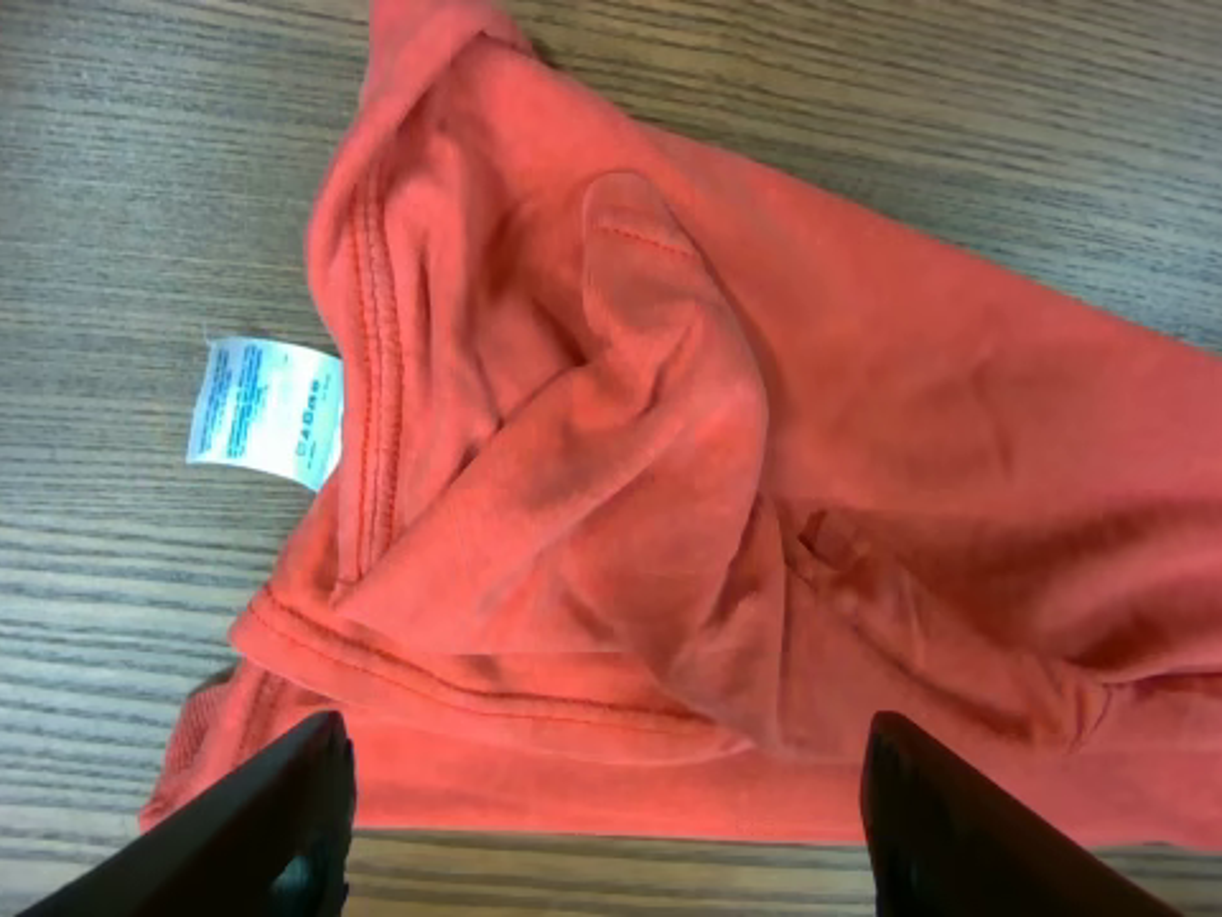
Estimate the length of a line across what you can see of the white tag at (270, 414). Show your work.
Physical span ≈ 3.2 cm
Opposite edges: (259, 469), (286, 344)
Span in the image = √((286 − 259)² + (469 − 344)²) = 128 px
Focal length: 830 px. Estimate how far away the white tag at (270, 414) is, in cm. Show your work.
Depth = focal length × physical span ÷ span in the image = 830 × 3.2 ÷ 128 = 20.8 cm
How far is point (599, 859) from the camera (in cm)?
25.8
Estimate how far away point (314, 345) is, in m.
0.199
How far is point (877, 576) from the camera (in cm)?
22.2
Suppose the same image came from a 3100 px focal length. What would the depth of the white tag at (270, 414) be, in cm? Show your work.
Depth = focal length × physical span ÷ span in the image = 3100 × 3.2 ÷ 128 = 77.5 cm
